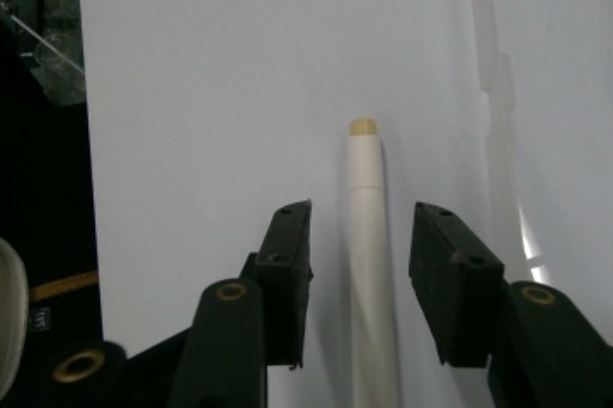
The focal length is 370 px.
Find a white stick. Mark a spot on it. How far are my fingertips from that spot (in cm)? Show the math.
Where the fingertips would meet: pixel (354, 225), depth ≈ 11.2 cm
White stick: pixel (372, 284), depth ≈ 12.1 cm
Forward = object depth - fingertip depth = 12.1 - 11.2 = 0.9 cm
Right of the fingertips ≈ 0.7 cm
Down from the fingertips ≈ 2.0 cm
Total distance = √(forward² + right² + down²) = √(0.9² + 0.7² + 2.0²) = 2.3 cm
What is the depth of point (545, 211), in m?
0.131
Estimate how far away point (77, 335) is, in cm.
23.7
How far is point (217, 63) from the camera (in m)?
0.163
